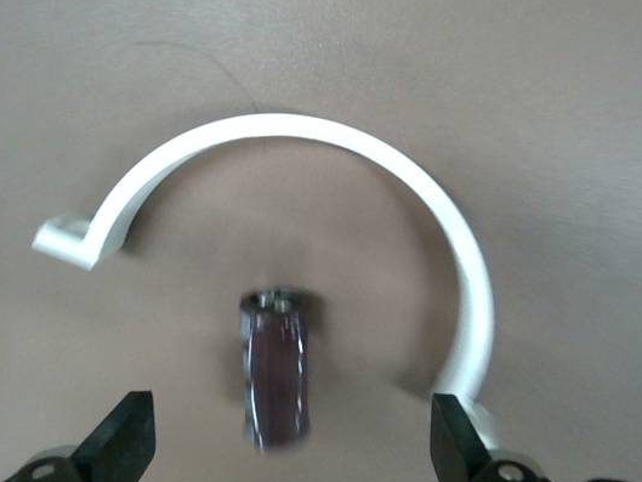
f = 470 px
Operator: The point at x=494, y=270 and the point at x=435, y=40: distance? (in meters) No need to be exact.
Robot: Around 0.09 m, point to point.
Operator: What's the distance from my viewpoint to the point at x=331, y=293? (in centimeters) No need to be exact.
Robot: It's roughly 20 cm from the lens.
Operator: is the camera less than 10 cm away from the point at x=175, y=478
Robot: no
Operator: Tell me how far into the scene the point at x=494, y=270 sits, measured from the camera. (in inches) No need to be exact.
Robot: The depth is 8 in.
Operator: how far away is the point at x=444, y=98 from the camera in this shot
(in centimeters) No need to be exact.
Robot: Roughly 18 cm.
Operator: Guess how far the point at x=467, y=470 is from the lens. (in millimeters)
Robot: Approximately 114 mm.
